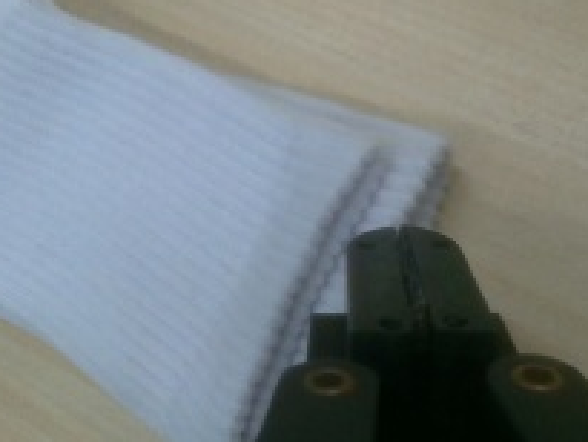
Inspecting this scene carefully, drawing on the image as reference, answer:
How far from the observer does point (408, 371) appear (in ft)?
0.241

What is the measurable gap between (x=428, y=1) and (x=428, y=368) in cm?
8.6

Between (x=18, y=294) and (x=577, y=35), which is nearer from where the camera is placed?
(x=577, y=35)

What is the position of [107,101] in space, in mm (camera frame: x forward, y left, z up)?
(132, 38, 24)

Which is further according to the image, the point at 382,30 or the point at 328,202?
the point at 382,30

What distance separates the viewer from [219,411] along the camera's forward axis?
0.336 feet

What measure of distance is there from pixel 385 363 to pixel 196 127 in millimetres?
64

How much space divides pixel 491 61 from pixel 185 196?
0.217 ft

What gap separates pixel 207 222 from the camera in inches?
4.35

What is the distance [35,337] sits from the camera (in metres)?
0.155

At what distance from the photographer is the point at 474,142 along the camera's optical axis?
0.123 m

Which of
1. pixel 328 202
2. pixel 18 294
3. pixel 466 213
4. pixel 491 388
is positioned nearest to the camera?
pixel 491 388

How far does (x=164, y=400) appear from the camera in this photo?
0.360 ft

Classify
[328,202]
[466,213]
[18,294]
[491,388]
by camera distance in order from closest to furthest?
[491,388], [328,202], [466,213], [18,294]

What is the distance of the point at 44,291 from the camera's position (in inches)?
5.53

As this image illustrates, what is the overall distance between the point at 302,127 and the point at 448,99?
1.50 inches

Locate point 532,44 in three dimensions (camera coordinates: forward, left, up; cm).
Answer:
(12.1, -4.7, 3.5)

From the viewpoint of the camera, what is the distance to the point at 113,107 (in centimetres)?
13.1

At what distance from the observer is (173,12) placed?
0.153 m

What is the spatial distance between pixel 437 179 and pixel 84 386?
0.310 feet

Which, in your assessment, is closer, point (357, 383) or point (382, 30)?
point (357, 383)

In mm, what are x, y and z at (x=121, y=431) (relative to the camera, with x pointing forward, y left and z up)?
(144, 39, -48)
